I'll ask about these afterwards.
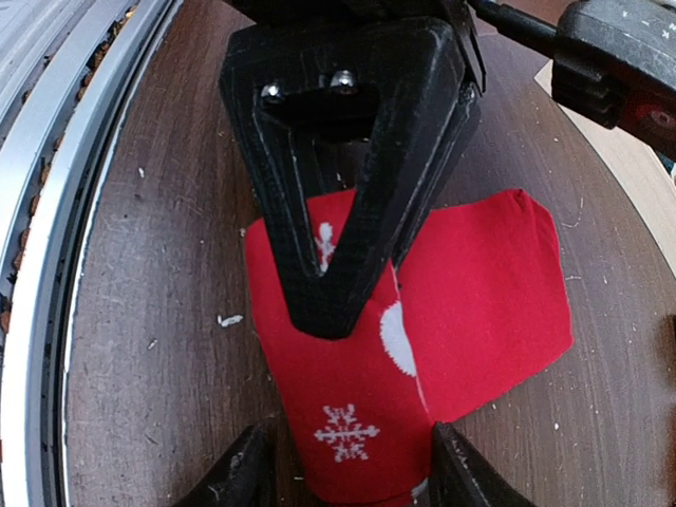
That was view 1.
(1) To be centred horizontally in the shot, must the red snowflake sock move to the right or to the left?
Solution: left
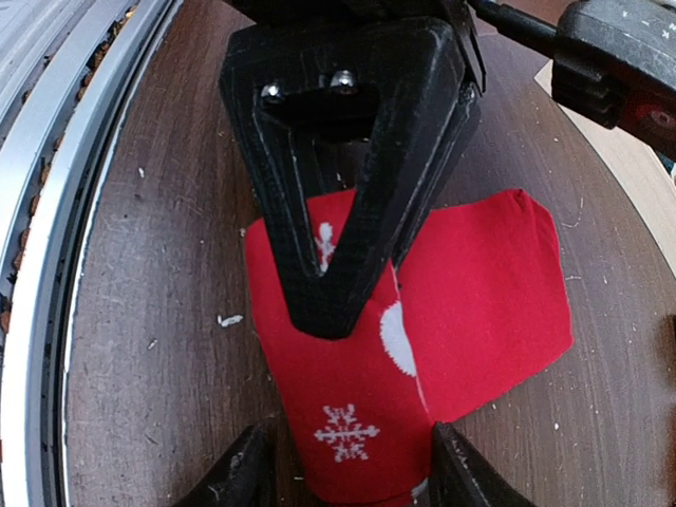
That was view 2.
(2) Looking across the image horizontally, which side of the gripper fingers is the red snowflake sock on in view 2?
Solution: right
